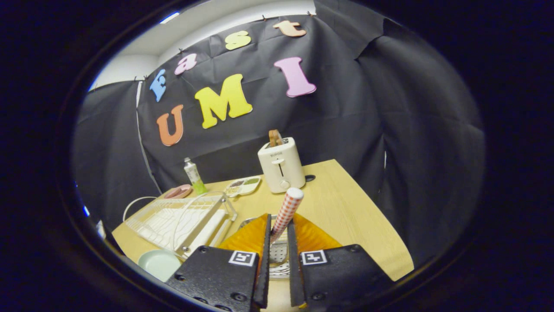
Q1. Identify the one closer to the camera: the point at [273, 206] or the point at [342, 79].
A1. The point at [273, 206] is nearer the lens.

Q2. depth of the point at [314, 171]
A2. That's 562 mm.

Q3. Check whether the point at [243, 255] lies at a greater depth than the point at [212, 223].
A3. No

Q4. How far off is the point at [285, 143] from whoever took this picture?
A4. Roughly 463 mm.

